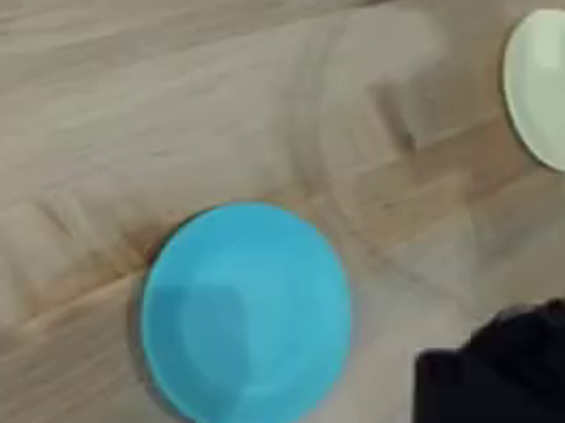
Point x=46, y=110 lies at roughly 36.7 cm from the camera.
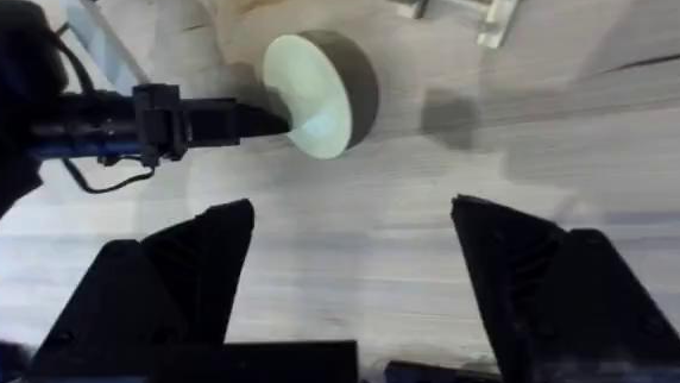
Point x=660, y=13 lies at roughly 28.3 cm from the camera.
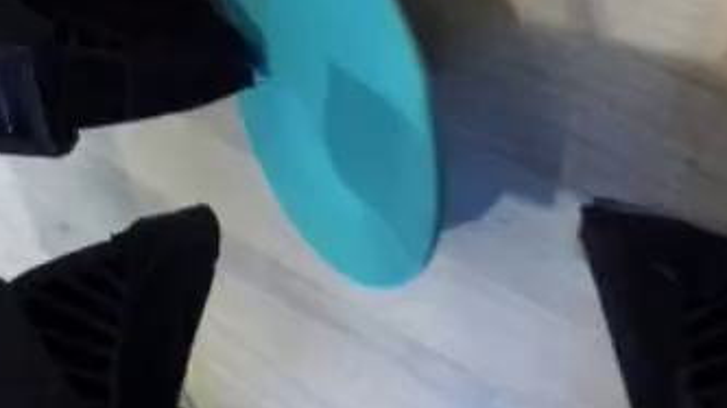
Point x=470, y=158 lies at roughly 23.9 cm from the camera.
